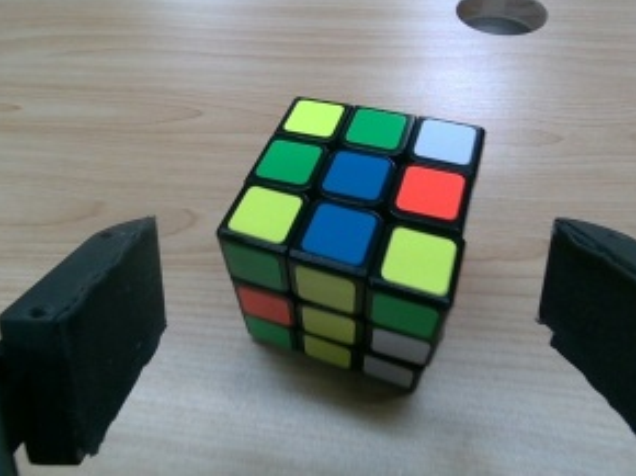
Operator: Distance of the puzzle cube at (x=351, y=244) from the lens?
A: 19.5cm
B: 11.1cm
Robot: B: 11.1cm
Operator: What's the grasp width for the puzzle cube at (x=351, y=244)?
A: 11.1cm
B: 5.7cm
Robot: B: 5.7cm
